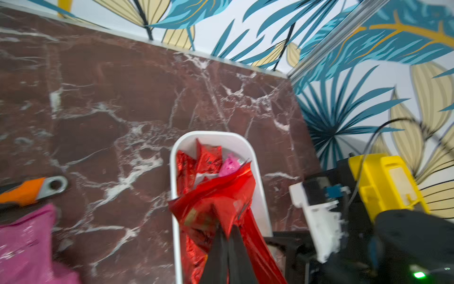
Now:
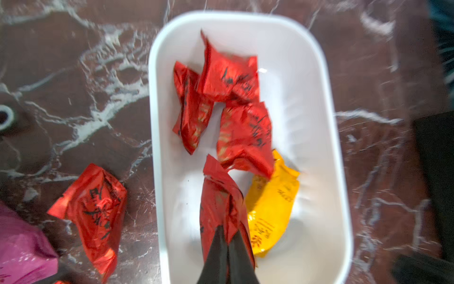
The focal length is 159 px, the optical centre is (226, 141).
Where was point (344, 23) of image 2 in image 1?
[266, 124]
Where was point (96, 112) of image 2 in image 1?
[122, 178]
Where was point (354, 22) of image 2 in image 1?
[271, 124]
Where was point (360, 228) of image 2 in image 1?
hidden
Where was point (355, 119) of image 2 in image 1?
[277, 177]
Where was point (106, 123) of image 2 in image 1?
[129, 186]
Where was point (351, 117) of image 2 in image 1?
[275, 176]
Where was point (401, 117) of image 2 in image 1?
[299, 175]
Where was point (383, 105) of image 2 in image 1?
[290, 169]
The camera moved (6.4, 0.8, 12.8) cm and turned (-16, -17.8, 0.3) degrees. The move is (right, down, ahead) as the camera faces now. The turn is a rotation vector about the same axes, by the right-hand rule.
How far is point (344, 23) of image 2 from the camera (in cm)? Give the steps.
Match in image 1: (266, 124)
Lens distortion: small, but non-square pixels can throw off triangulation
Depth ~ 25.3 cm
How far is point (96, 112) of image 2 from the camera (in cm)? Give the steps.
Match in image 1: (122, 178)
Lens distortion: small
With the camera's turn undone = (122, 178) rotated by (16, 17.8, -0.3) degrees = (184, 131)
Disparity in x = 184 - 96 = 88 px
Pixels from centre = 184 - 226 = -42 px
Depth = (focal length * move right - pixels from centre * move ahead) / disparity = (159 * 6.4 - (-42) * 12.8) / 88 = (1017.6 - (-537.6)) / 88 = 1555.2 / 88 = 17.7 cm
